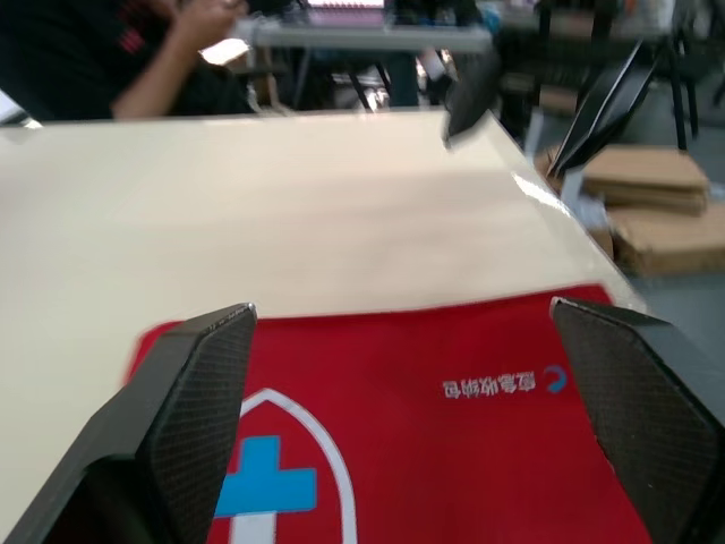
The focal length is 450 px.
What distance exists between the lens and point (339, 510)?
0.560ft

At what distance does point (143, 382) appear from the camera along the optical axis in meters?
0.064

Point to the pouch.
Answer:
(453,453)

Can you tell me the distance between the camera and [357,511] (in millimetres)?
170

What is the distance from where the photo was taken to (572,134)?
19.9 cm

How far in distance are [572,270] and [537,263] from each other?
2.4 centimetres

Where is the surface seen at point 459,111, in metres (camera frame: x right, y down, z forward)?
(0.051, -0.089, 0.238)

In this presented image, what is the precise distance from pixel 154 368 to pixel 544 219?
0.356 metres

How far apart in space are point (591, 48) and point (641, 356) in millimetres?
194

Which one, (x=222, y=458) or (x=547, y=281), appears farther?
(x=547, y=281)

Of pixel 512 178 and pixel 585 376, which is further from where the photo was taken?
pixel 512 178

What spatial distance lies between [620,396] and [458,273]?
9.48 inches

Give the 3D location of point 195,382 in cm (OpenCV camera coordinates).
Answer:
(-2.7, 1.7, 6.9)

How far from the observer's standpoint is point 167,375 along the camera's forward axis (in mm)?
65

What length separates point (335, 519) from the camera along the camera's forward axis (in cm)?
16.8

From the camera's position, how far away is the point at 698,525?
61mm

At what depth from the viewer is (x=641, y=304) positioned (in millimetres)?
283

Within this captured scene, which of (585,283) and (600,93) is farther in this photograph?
(585,283)
